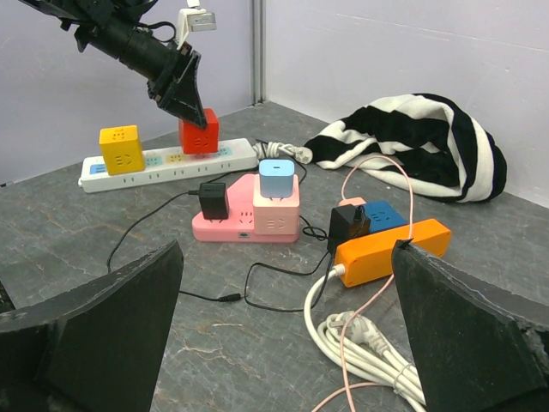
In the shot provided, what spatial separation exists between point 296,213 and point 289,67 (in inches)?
23.66

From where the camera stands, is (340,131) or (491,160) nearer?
(491,160)

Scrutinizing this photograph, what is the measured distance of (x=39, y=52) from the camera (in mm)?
674

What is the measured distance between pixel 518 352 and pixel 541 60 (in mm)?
686

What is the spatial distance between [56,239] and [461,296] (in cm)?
57.5

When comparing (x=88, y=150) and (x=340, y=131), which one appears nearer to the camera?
(x=340, y=131)

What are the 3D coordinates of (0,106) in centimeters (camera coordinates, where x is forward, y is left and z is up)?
(67.0, 48.2, 17.6)

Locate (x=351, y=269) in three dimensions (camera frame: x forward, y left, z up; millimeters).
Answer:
(433, -91, -75)

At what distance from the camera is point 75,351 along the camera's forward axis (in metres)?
0.077

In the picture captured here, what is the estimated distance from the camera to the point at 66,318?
0.077 metres

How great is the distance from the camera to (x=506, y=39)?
1.956 feet

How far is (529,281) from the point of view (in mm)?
477

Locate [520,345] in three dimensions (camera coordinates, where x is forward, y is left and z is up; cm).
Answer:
(6.5, -4.5, -2.5)

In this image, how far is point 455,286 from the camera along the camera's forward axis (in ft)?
0.306

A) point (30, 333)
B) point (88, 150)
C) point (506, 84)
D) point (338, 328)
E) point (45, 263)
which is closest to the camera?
point (30, 333)

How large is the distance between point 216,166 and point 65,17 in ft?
1.011

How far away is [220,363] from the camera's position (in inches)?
15.01

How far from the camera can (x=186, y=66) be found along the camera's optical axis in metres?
0.548

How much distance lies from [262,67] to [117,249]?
0.690 meters

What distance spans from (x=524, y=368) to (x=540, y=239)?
0.606m

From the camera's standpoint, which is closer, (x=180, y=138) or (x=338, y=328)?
(x=338, y=328)

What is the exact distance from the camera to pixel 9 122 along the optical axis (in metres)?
0.689

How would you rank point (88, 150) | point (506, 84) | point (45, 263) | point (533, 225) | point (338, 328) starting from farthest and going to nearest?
point (88, 150), point (506, 84), point (533, 225), point (45, 263), point (338, 328)
